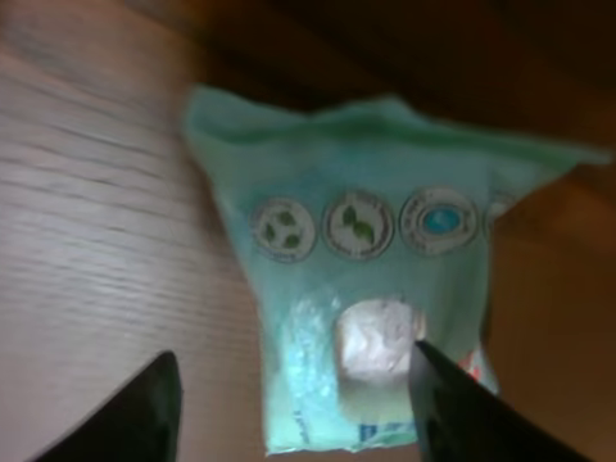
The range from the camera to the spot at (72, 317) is 12 cm.
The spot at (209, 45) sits 10 cm from the camera.
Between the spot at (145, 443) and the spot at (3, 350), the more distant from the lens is the spot at (3, 350).
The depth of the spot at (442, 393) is 8 cm.
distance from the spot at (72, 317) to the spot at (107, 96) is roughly 7 cm
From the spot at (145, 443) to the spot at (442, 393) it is 5 cm.
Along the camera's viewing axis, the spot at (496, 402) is 7 cm out.
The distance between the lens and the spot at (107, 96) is 10 cm.
